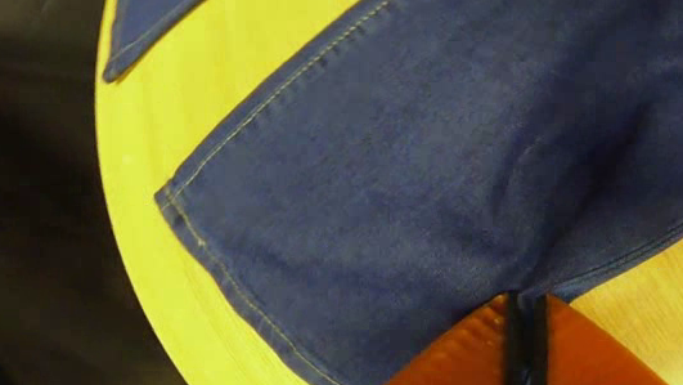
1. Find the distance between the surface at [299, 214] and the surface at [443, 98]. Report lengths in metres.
~0.081 metres
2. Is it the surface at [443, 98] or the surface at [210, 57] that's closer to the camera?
the surface at [443, 98]
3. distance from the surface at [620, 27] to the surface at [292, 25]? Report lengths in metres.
~0.154 metres
